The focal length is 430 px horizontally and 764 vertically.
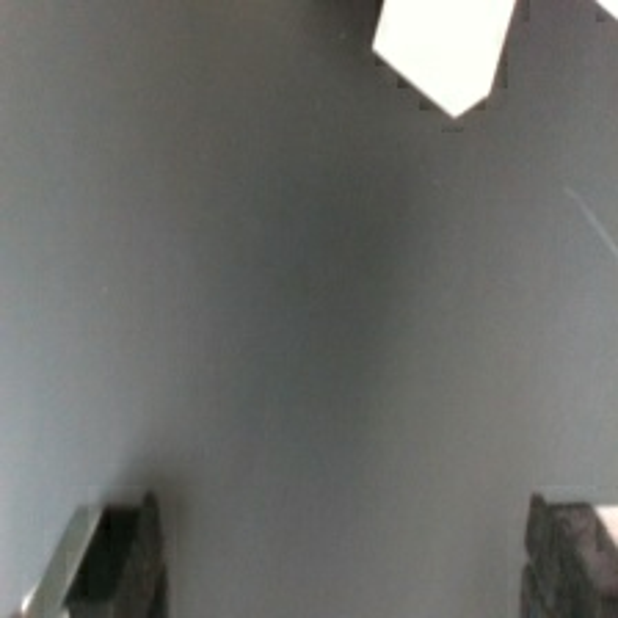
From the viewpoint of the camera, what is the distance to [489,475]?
0.510 ft

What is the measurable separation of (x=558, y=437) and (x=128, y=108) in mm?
162

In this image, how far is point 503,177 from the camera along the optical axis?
0.484 ft

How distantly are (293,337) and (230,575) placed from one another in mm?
55

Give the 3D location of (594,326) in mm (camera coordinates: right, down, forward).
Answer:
(97, 4, 150)

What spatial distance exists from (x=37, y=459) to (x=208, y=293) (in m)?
0.07

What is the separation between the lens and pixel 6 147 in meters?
0.15

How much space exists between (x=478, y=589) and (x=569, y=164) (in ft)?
0.29

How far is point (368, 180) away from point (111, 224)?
8.9 cm

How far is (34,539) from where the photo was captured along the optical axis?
0.528 ft

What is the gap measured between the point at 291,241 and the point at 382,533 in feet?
0.22

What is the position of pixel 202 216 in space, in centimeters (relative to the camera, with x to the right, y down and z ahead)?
(-3.8, -1.7, 14.9)

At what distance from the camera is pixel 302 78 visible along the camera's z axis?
0.477ft

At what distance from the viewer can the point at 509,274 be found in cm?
15.0

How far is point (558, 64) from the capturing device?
144 mm

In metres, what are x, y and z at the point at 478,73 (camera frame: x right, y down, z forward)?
(0.044, -0.035, 0.117)

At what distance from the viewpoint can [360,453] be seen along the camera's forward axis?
156mm

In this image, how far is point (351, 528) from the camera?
158 millimetres
